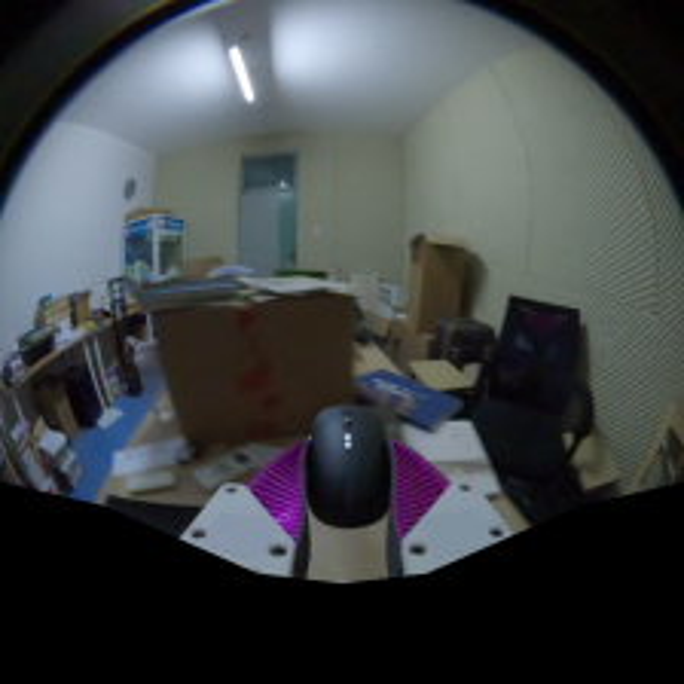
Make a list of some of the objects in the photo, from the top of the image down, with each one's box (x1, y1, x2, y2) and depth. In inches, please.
1. large cardboard box: [409, 235, 467, 333], 77.3 in
2. white paper: [238, 278, 348, 293], 21.3 in
3. large cardboard box: [156, 293, 354, 446], 19.1 in
4. black office chair: [470, 296, 592, 522], 41.2 in
5. large cardboard box: [385, 318, 434, 376], 98.2 in
6. blue book: [357, 369, 464, 431], 24.4 in
7. white paper: [400, 421, 489, 464], 20.2 in
8. white paper: [113, 437, 186, 476], 17.5 in

